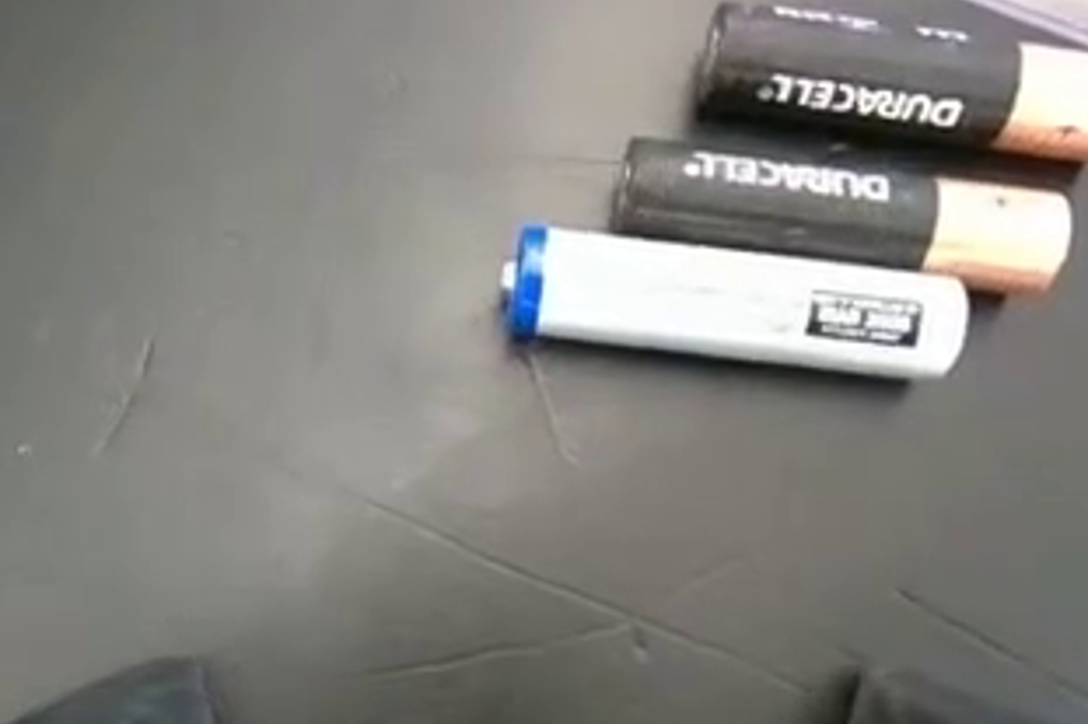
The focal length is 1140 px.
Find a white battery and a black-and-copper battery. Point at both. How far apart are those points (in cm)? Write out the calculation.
White battery: at (641, 295), depth ~ 10.2 cm
Black-and-copper battery: at (806, 68), depth ~ 10.8 cm
Difference in the image plane ~ 2.8 cm
Depth difference = 10.8 - 10.2 = 0.6 cm
Distance = sqrt(difference in the image plane**2 + depth difference**2) = sqrt(2.8**2 + 0.6**2) = 2.9 cm
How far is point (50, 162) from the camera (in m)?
0.113
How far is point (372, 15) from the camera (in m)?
0.116
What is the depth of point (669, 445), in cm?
11.0
